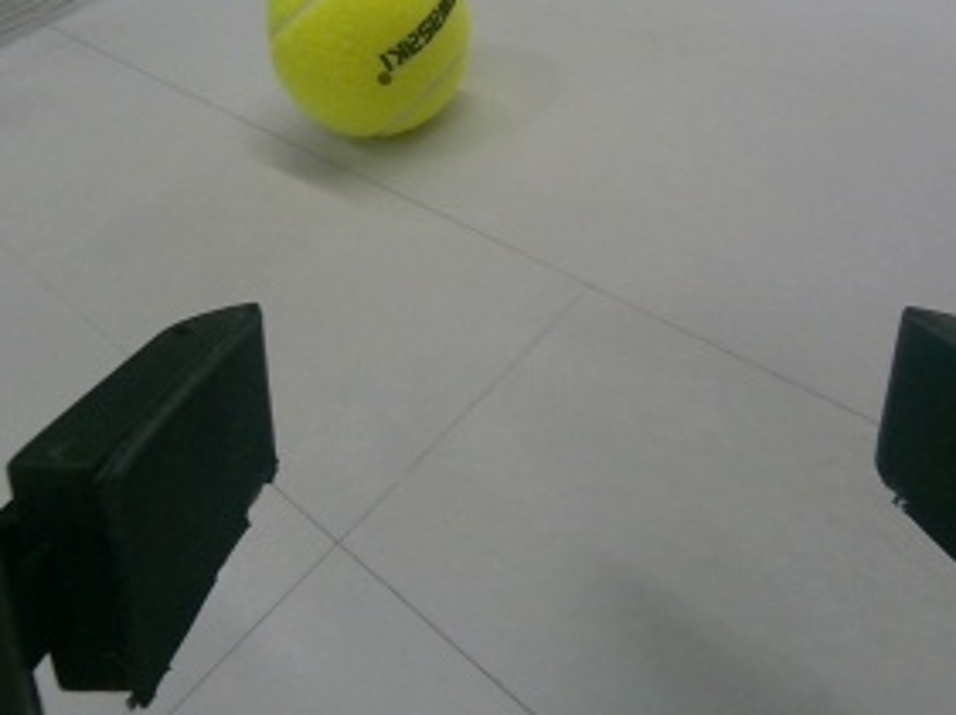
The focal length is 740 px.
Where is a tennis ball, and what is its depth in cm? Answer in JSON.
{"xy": [369, 22], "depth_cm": 21.9}
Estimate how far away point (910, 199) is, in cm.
21.3
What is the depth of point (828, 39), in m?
0.28
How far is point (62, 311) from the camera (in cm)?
22.1
